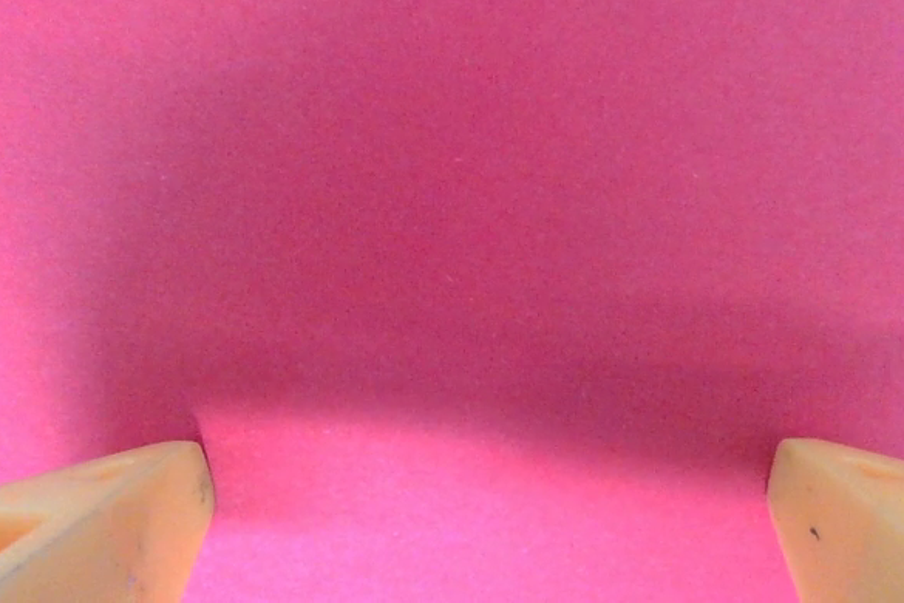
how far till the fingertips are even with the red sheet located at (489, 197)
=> Roughly 0.5 centimeters
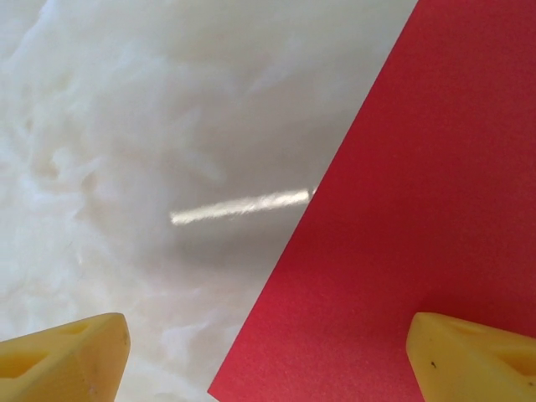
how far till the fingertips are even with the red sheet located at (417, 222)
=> Roughly 0.7 centimeters
